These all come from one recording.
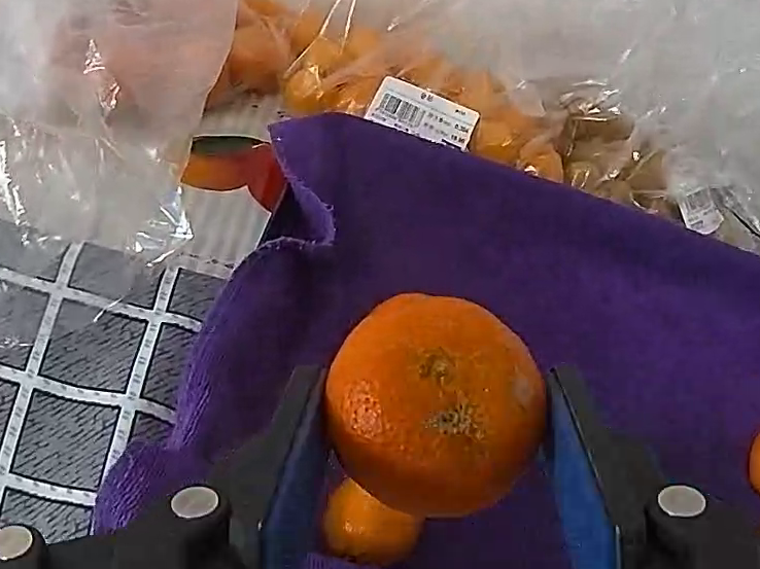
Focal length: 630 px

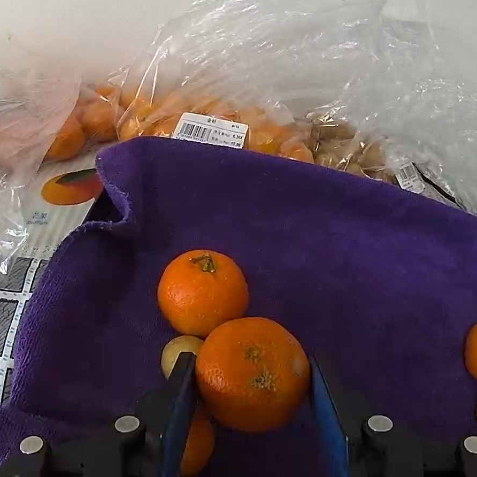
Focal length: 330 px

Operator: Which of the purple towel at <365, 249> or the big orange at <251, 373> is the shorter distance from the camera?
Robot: The big orange
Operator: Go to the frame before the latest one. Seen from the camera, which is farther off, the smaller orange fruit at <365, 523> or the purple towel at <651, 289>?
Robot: The purple towel
